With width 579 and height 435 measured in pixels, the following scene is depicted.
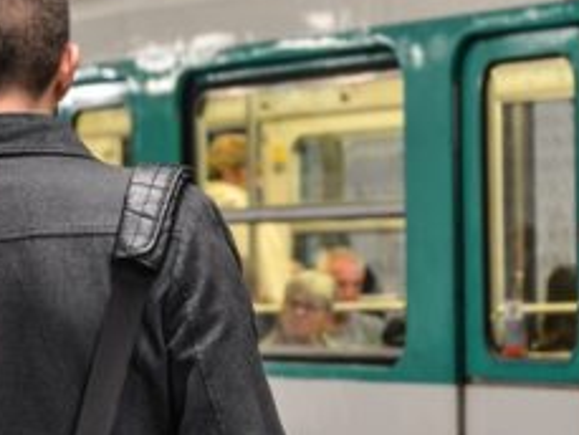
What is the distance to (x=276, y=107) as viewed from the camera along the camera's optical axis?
843 centimetres

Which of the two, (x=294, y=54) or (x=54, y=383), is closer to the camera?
(x=54, y=383)

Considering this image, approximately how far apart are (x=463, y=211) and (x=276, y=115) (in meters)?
1.01

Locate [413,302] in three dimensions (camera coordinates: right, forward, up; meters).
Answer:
(0.36, 7.77, -0.25)

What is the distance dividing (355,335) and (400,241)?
0.41 metres

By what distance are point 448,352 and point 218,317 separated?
170 inches

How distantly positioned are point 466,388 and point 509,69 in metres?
0.91

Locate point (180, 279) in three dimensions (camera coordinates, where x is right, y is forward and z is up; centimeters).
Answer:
(-14, 335, -8)

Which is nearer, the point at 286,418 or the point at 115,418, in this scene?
the point at 115,418

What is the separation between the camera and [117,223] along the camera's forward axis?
11.0ft

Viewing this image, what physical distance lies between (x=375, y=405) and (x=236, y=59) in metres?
1.30

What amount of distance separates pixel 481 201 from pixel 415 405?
2.16 ft

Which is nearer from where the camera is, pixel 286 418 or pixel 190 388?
pixel 190 388

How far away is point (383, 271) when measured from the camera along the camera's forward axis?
796 cm

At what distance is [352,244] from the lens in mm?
8089

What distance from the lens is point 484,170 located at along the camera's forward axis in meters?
7.57

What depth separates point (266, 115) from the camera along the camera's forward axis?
8.46 meters

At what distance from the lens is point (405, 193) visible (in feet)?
25.6

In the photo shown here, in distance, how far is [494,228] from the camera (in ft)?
24.8

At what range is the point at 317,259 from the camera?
324 inches

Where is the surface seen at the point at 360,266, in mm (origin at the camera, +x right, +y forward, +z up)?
(213, 8069, -148)
